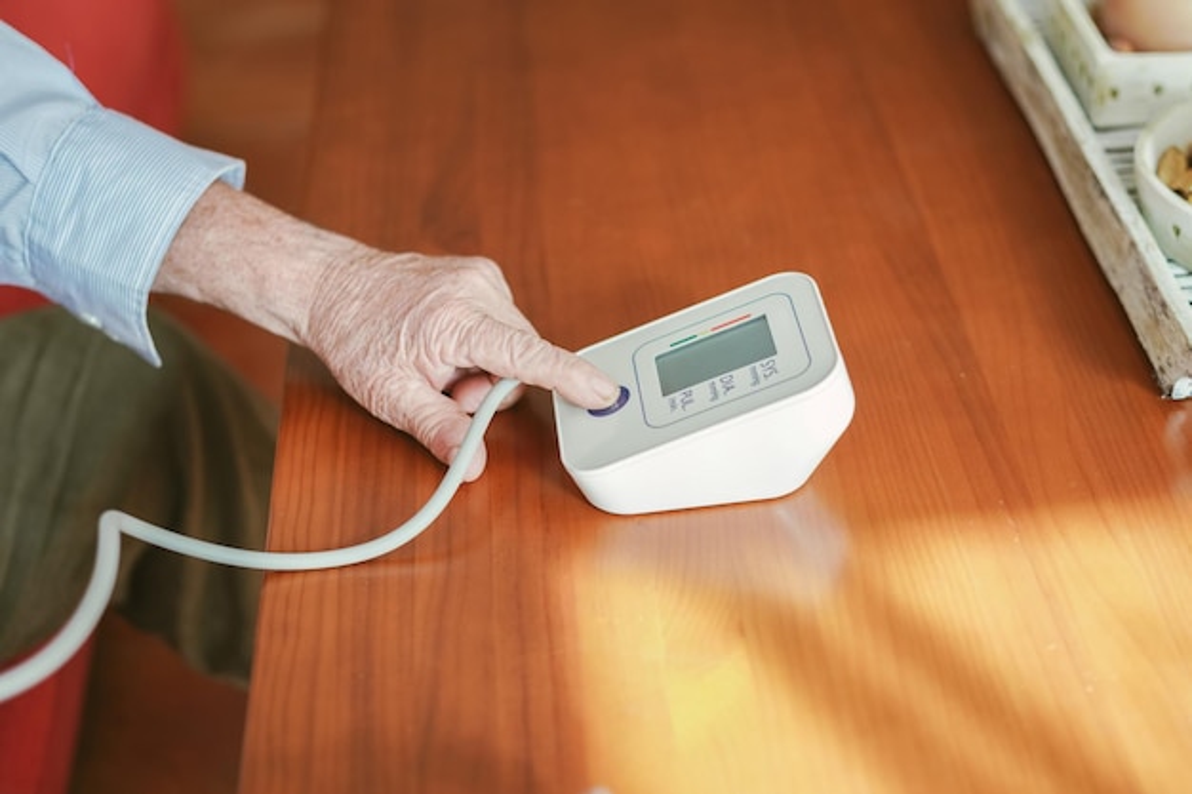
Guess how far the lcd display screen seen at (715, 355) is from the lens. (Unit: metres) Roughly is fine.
about 0.83 m
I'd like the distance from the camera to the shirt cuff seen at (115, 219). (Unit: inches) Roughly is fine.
about 35 in
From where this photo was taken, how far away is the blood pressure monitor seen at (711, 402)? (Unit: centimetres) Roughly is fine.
about 81 cm
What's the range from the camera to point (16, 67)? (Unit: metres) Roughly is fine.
about 0.90 m
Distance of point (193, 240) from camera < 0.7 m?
nope
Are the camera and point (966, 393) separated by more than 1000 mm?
nope
